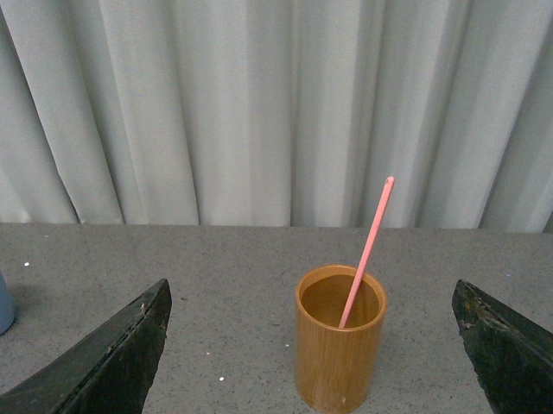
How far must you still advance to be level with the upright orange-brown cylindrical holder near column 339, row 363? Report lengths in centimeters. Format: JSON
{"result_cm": 11.5}

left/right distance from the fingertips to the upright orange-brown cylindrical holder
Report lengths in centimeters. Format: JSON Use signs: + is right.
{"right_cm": 4.5}

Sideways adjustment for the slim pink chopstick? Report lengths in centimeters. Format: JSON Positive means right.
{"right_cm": 6.9}

